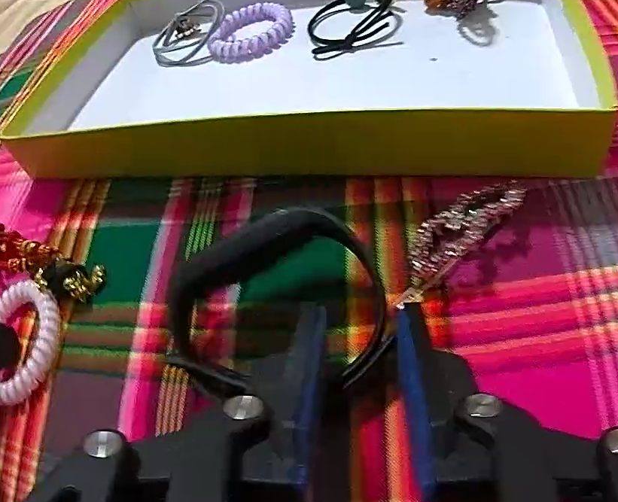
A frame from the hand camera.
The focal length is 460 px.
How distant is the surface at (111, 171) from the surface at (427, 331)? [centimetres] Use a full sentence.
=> Measured in 3D, the distance from the surface at (427, 331) to the surface at (111, 171) is 16.4 cm.
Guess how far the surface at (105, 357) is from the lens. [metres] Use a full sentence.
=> The depth of the surface at (105, 357) is 0.155 m.
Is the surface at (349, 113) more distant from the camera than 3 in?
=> yes
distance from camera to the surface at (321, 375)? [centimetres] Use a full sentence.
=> Seen from the camera, the surface at (321, 375) lies at a depth of 9.6 cm.
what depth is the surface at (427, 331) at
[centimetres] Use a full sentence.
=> From the lens, the surface at (427, 331) is about 10.6 cm away.
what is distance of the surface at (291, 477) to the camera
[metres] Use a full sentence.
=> The distance between the lens and the surface at (291, 477) is 0.070 m.
